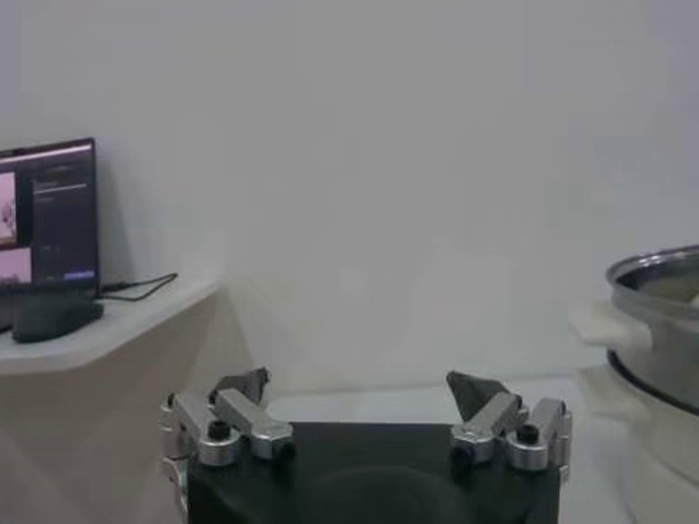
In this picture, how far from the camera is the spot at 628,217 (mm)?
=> 680 mm
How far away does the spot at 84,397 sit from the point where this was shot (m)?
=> 0.853 m
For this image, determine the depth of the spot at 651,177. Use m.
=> 0.670 m
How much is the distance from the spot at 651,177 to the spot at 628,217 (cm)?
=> 6.3 cm
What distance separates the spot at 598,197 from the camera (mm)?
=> 683 mm
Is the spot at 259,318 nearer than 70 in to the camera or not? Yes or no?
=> Yes
